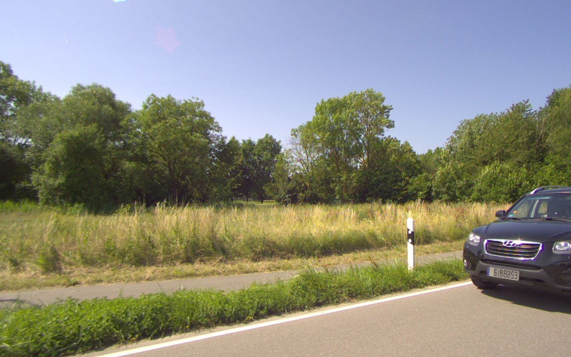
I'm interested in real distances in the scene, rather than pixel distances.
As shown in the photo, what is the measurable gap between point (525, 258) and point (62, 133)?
33.0 m

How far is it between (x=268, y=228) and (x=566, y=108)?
153 ft

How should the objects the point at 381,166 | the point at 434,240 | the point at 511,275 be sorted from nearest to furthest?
the point at 511,275 → the point at 434,240 → the point at 381,166

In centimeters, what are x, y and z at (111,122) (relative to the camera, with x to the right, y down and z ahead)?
(-1851, -570, 3743)

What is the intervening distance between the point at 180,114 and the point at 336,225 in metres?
36.0

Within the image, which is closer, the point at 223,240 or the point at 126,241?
the point at 126,241

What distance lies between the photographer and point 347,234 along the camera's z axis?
1131 cm

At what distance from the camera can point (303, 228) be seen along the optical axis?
35.9 ft

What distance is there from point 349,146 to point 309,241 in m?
38.0

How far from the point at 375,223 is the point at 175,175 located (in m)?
33.1

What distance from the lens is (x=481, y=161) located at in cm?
4567

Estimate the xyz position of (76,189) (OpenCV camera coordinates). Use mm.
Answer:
(-18376, 986, 30781)

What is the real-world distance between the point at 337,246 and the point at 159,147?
33.3m

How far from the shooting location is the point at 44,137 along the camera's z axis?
31082mm

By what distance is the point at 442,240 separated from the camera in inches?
508

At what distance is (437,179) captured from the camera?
43879mm

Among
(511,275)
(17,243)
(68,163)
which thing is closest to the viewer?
(511,275)

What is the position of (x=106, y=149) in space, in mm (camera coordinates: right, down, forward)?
(-17483, -2708, 34371)

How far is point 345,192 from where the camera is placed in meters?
51.3

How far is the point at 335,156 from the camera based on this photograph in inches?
1907

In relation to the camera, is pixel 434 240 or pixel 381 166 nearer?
pixel 434 240

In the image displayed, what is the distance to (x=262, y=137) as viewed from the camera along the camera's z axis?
78.8 meters
